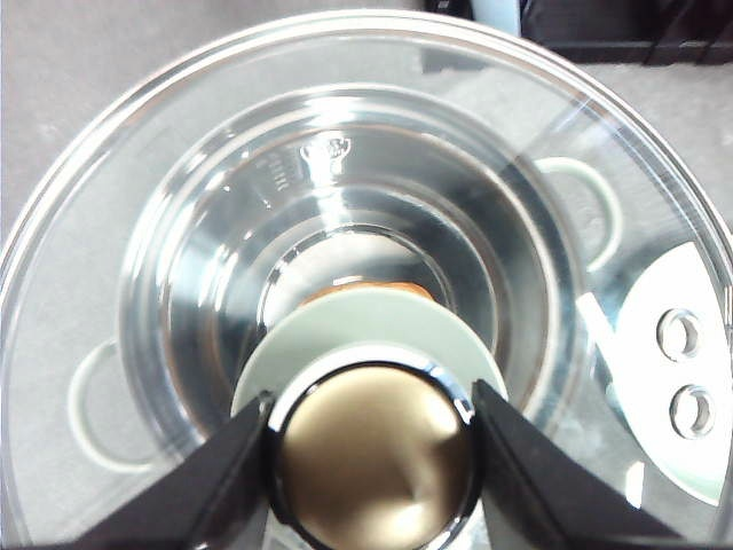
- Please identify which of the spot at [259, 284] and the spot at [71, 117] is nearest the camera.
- Looks like the spot at [259, 284].
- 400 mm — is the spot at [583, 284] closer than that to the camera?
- yes
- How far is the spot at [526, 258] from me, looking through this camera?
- It's 275 mm away.
